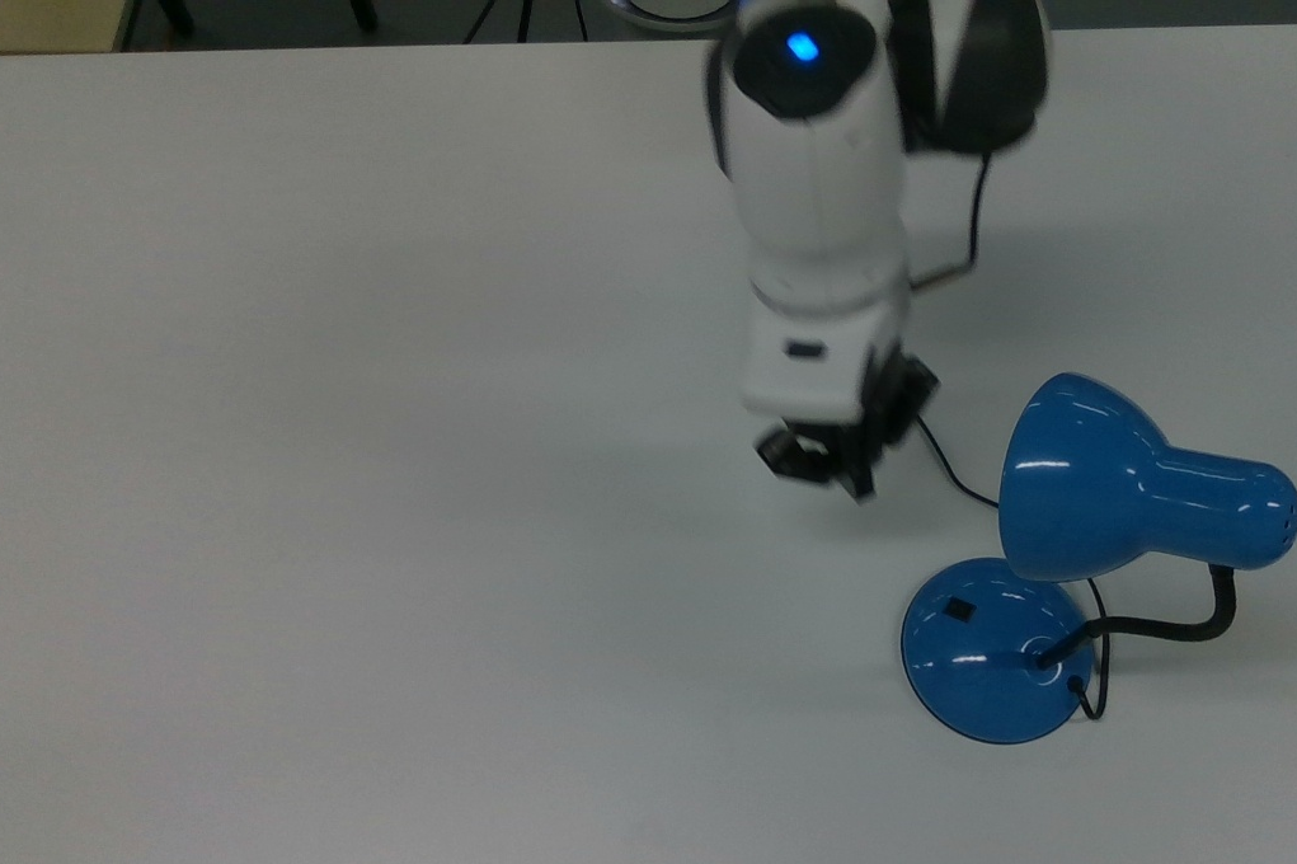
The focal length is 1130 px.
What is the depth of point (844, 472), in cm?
74.5
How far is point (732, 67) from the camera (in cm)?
50.4
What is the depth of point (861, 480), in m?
0.77
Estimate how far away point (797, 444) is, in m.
0.71
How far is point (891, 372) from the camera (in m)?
0.66
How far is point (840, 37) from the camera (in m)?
0.50
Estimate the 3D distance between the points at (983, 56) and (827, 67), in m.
0.11
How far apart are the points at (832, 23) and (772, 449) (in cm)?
27.8
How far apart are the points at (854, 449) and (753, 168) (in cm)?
24.6
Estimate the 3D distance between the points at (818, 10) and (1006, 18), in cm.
11.0
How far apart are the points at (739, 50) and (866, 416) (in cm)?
26.9
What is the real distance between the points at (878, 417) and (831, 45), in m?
0.27
